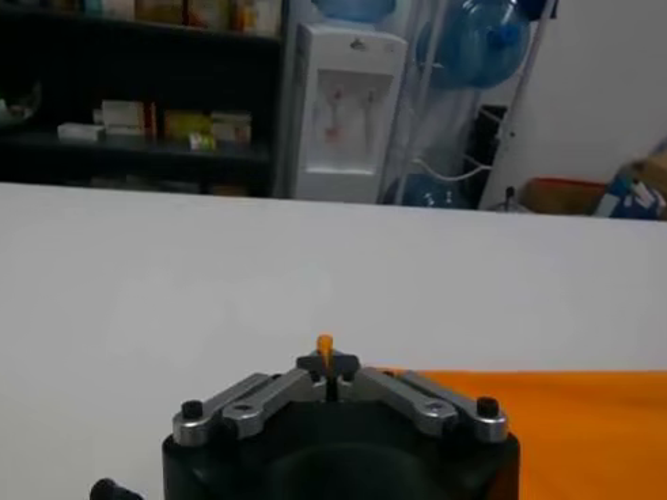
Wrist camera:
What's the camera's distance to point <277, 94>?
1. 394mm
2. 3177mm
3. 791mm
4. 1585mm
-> 4
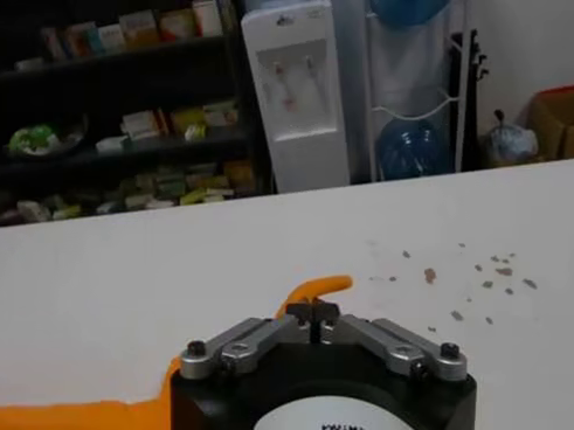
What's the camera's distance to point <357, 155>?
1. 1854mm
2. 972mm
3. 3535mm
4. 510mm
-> 1
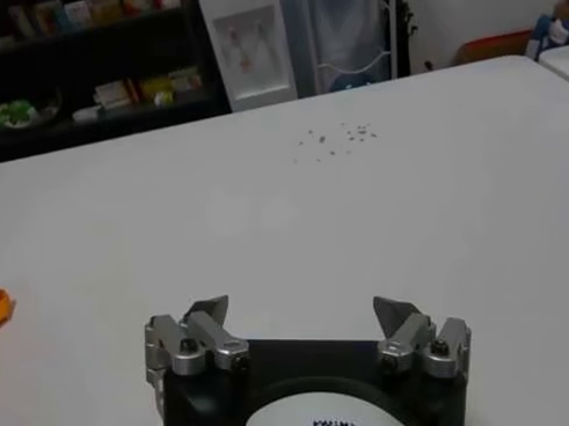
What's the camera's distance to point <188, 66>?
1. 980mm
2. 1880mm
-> 2
